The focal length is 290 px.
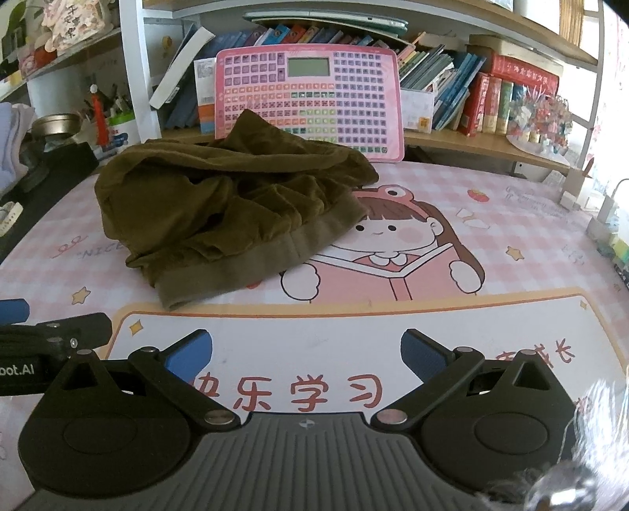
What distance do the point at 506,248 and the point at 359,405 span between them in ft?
0.852

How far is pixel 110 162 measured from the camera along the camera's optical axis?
223mm

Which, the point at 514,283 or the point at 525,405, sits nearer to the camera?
the point at 525,405

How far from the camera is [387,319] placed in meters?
0.223

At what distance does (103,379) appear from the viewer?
0.060 m

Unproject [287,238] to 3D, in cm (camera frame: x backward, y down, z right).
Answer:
(-25.4, -2.1, -1.4)

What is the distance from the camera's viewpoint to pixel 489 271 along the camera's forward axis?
0.854 ft

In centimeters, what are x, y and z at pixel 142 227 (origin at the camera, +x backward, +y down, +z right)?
(-23.4, -3.1, -14.5)

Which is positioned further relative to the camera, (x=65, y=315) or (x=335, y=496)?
(x=65, y=315)

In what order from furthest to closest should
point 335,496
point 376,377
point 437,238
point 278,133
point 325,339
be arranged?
1. point 278,133
2. point 437,238
3. point 325,339
4. point 376,377
5. point 335,496

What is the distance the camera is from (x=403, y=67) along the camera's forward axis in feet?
1.443

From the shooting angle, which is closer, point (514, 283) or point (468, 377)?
point (468, 377)

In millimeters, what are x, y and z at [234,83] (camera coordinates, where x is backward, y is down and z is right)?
(-411, -294, -114)

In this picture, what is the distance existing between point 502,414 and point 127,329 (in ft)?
0.842

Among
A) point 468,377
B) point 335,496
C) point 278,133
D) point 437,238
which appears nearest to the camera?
point 335,496

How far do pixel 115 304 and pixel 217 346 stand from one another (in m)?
0.119

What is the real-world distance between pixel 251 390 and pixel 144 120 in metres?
0.501

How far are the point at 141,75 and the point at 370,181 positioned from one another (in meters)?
0.433

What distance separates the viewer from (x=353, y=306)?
233 millimetres

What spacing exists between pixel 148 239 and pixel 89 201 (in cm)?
29.7

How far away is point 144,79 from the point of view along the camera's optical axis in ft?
1.257

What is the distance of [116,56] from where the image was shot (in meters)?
0.559

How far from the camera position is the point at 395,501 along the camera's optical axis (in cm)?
3.3
